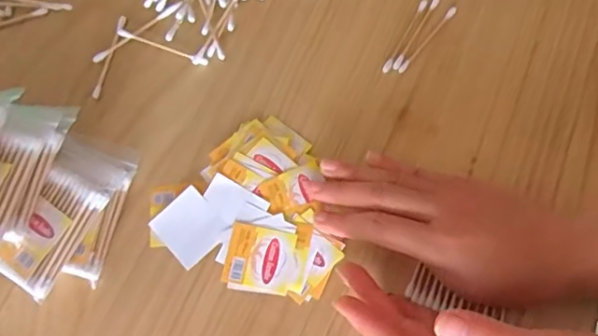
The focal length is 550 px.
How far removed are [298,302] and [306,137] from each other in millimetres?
114

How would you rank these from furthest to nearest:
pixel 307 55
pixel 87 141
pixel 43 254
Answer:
pixel 307 55
pixel 87 141
pixel 43 254

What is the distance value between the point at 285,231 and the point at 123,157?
0.120m

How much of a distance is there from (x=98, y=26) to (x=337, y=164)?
8.91 inches

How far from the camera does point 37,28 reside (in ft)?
1.420

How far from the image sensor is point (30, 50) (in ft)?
1.404

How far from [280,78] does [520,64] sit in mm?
178

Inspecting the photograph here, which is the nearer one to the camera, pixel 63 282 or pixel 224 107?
pixel 63 282

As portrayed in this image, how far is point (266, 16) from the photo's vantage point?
42.2 cm

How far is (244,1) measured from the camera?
0.419 meters

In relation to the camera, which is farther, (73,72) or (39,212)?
(73,72)

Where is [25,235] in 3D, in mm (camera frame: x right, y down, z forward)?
(-166, 41, 335)

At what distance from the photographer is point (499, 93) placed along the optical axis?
1.294 ft

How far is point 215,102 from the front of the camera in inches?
15.62

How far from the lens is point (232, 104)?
39.8 cm

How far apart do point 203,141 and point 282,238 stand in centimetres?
9.1

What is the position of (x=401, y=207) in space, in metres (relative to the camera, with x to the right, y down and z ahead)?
(0.061, 0.023, 0.322)

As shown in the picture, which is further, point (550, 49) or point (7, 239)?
point (550, 49)

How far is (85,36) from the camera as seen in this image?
429mm

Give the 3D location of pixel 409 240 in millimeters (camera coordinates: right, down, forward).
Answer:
(63, 41, 312)

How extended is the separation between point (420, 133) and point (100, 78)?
0.780ft

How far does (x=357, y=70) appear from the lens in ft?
1.327

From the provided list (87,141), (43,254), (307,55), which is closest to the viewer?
(43,254)
